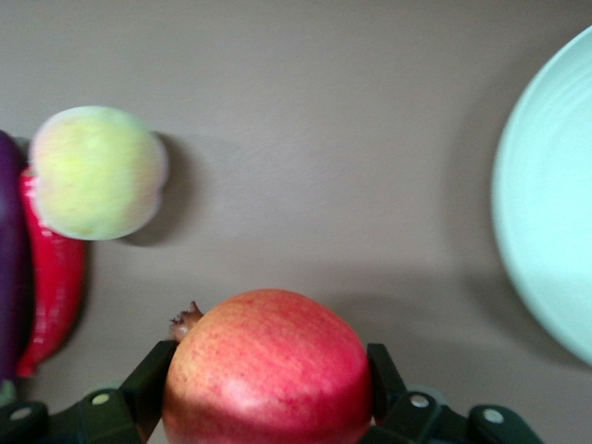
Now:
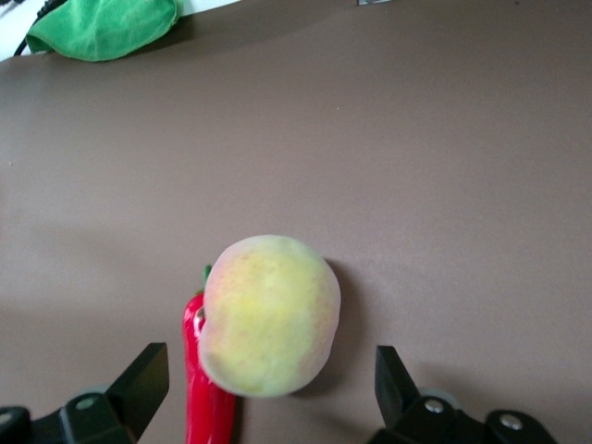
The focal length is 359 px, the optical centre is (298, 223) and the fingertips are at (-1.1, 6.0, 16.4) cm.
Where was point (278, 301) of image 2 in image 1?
[99, 160]
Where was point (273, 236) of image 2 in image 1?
[97, 106]
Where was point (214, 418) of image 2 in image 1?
[62, 264]
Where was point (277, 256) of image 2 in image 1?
[98, 124]
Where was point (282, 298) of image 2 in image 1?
[103, 157]
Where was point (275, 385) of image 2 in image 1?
[104, 227]
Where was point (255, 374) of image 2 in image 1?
[85, 218]
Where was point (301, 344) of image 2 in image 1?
[123, 194]
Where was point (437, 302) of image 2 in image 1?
[257, 172]
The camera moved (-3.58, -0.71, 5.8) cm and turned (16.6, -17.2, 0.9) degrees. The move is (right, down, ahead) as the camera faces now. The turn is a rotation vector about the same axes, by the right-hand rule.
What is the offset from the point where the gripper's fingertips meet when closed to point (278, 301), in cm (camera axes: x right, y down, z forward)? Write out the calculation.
In image 1: (99, 160)
Lens distortion: small
Corrected for the turn = (99, 160) rotated by (-16.6, 17.2, -0.9) degrees = (224, 269)
Parallax in x = 224 - 278 = -54 px
Pixels from centre = 224 - 298 = -74 px
Depth = (focal length * move right - pixels from centre * move ahead) / parallax = (359 * (-3.58) - (-74) * 5.8) / (-54) = (-1285.22 - (-429.2)) / (-54) = -856.02 / (-54) = 15.9 cm
Right of the camera = (x - centre x) * depth / focal length = (278 - 298) * 15.9 / 359 = -0.9 cm
Down from the camera = (y - centre y) * depth / focal length = (301 - 223) * 15.9 / 359 = 3.5 cm
From the fingertips = (right, down, depth) - fingertips = (-0.9, 3.5, 15.9) - (-1.1, 6.0, 16.4) = (0.2, -2.5, -0.5) cm
Between the fingers? no
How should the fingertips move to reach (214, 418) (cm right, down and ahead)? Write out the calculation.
In image 1: (62, 264)
Lens distortion: small
Corrected for the turn = (62, 264) rotated by (-16.6, 17.2, -0.9) degrees = (185, 366)
Parallax in y = 366 - 418 = -52 px
Pixels from centre = 366 - 223 = 143 px
Depth = (focal length * move down - pixels from centre * move ahead) / parallax = (359 * (-0.71) - 143 * 5.8) / (-52) = (-254.89 - 829.4) / (-52) = -1084.29 / (-52) = 20.9 cm
Right of the camera = (x - centre x) * depth / focal length = (214 - 298) * 20.9 / 359 = -4.9 cm
Down from the camera = (y - centre y) * depth / focal length = (418 - 223) * 20.9 / 359 = 11.4 cm
From the fingertips = (right, down, depth) - fingertips = (-4.9, 11.4, 20.9) - (-1.1, 6.0, 16.4) = (-3.8, 5.4, 4.5) cm
Between the fingers? no
